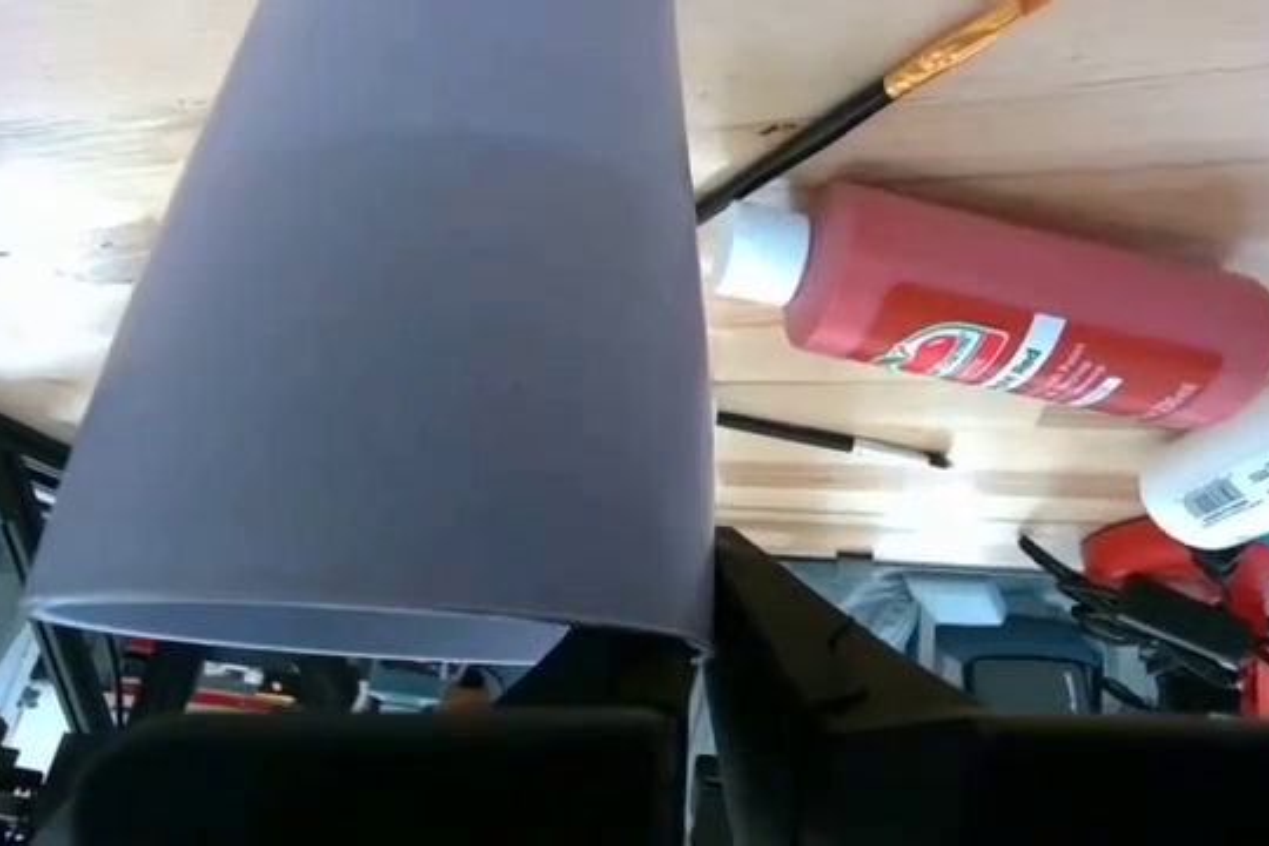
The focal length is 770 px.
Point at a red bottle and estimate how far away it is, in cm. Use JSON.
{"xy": [927, 290], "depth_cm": 20.7}
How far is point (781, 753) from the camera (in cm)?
6.7
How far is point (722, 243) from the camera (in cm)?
21.8
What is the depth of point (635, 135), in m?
0.108
